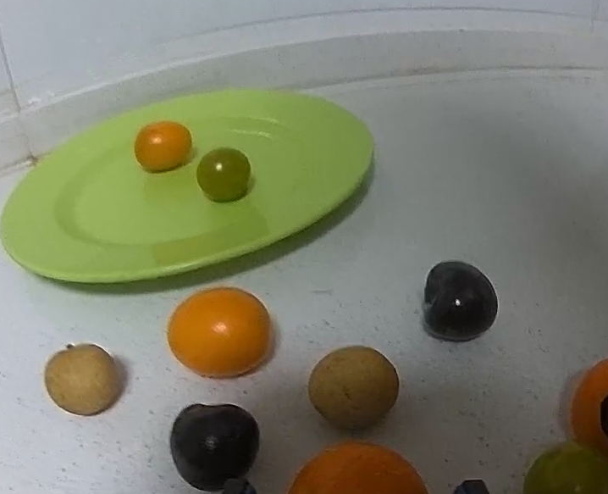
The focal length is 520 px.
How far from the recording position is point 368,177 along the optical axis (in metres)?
0.295

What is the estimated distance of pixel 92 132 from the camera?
34.6 cm

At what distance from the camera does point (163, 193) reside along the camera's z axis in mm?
289

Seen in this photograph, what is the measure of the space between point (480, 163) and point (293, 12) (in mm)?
211

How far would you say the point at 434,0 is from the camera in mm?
436

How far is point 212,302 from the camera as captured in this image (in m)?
0.175

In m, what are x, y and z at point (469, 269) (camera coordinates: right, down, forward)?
(0.061, 0.007, 0.187)

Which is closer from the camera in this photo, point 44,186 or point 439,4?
point 44,186

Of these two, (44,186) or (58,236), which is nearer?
(58,236)

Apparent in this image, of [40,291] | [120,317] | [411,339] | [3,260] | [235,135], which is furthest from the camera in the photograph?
[235,135]

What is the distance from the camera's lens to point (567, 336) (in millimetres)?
186

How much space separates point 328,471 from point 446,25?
0.443 meters

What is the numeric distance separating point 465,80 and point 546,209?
0.731 feet

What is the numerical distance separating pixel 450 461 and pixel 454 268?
0.072 m

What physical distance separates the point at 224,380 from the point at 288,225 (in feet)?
0.249

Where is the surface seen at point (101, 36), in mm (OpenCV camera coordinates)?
(-157, -169, 361)

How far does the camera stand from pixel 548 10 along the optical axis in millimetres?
473

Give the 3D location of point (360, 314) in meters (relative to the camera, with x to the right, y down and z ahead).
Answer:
(0.022, 0.027, 0.204)

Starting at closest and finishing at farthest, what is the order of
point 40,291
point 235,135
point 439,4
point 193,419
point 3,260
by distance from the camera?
1. point 193,419
2. point 40,291
3. point 3,260
4. point 235,135
5. point 439,4

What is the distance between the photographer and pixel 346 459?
4.52 inches

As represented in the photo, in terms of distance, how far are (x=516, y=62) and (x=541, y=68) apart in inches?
1.45

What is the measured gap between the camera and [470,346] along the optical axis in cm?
18.6

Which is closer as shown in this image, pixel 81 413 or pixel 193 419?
pixel 193 419
